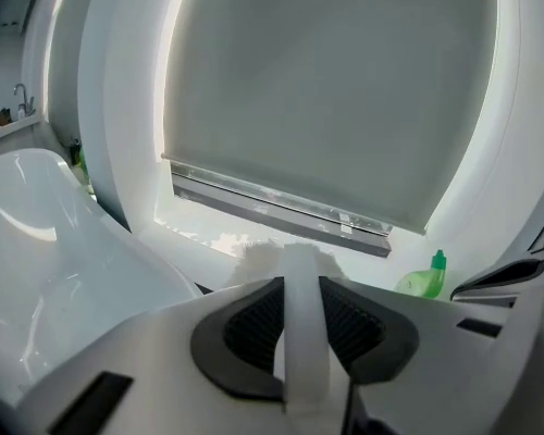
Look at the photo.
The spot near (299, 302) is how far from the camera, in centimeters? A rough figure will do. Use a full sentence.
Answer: The distance from the camera to the spot near (299, 302) is 10 cm.
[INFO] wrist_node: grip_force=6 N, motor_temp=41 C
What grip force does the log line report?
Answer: The log line reports a grip force of 6 N.
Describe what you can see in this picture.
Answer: Your gripper is in front of a window with a lowered gray blind, with a glossy white basin-like surface on the left and a green bottle on the right.
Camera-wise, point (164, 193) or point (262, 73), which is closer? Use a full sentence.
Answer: Comparing point (164, 193) and point (262, 73), the smaller distance from the camera belongs to point (262, 73).
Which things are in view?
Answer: A window with a gray blind, a glossy white basin-like surface, a green bottle, a faucet and your gripper are in view.
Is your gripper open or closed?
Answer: It looks closed.
